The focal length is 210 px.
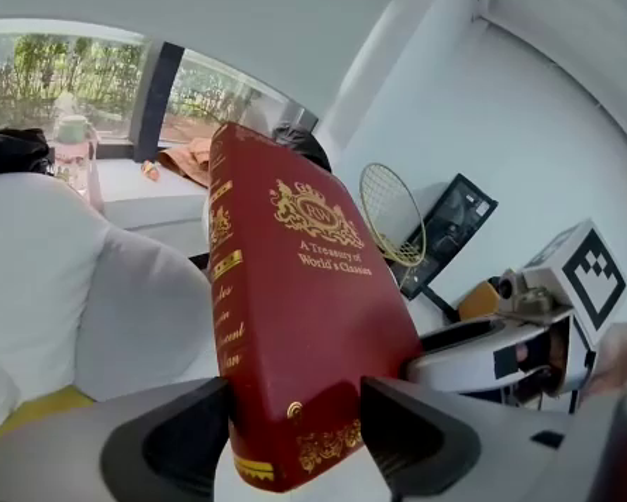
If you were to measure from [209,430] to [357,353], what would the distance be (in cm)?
7.9

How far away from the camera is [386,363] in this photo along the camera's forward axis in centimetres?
11.4

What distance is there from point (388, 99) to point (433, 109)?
914 mm

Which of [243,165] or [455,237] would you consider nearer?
[243,165]

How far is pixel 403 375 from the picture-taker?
11.7cm

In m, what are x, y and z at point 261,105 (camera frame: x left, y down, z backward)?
(0.285, -0.854, -1.112)

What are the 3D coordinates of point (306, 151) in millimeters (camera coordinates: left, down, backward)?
(27, -446, -927)

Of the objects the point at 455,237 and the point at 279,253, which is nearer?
the point at 279,253

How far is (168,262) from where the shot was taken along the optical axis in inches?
12.42

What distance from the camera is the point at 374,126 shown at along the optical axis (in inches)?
51.31

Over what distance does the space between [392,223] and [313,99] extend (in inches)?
57.58

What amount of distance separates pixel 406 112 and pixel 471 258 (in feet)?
4.703

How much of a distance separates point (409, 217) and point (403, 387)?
2.223m

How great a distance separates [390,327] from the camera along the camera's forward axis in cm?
13.1

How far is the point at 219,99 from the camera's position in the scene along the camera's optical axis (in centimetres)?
84.4

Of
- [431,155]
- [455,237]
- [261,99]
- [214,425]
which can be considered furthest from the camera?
[431,155]

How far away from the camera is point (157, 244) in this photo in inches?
12.43

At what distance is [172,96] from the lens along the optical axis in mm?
621

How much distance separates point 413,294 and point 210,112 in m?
1.936

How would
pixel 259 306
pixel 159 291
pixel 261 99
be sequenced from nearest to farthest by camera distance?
pixel 259 306, pixel 159 291, pixel 261 99

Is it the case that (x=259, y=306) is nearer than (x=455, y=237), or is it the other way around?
(x=259, y=306)

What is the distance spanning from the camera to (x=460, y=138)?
1.687 metres

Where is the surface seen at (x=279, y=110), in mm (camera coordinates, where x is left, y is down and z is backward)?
(203, -912, -1266)
